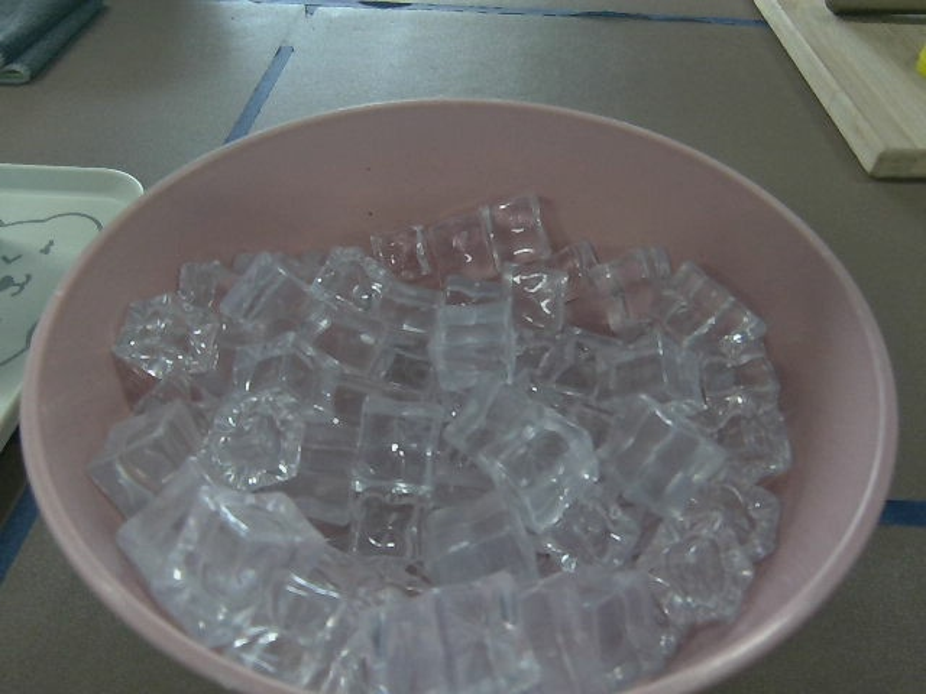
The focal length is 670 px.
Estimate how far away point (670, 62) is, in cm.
45.5
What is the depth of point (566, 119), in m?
0.228
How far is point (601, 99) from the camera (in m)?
0.422
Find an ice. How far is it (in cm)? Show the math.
Location: (168, 333)
Edge pixels: (125, 320), (216, 356)
Size in the image = √((216 - 125)² + (356 - 320)²) = 98 px
Real size ≈ 2.6 cm
Distance from the camera = focal length · real size / size in the image = 670 · 2.6 / 98 = 17.8 cm
